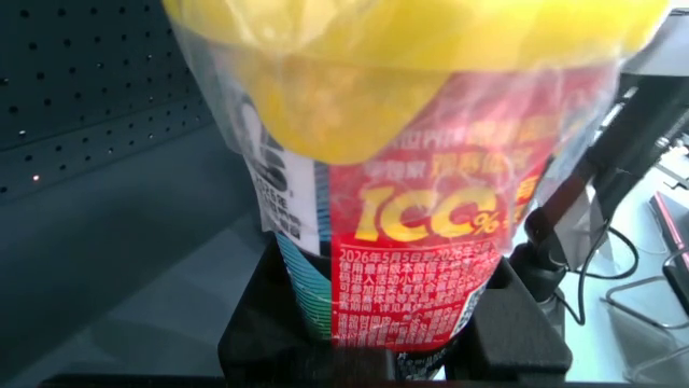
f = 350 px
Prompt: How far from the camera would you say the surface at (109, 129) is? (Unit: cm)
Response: 36.8 centimeters.

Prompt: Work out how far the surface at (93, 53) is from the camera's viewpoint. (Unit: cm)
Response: 31.3 centimeters.

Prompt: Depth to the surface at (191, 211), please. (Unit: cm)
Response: 37.8 centimeters.

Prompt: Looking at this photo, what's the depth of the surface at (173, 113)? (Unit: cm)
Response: 43.0 centimeters.

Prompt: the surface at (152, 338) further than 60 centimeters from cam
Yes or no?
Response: No.

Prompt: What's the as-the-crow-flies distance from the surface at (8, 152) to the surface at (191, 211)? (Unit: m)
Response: 0.156 meters.

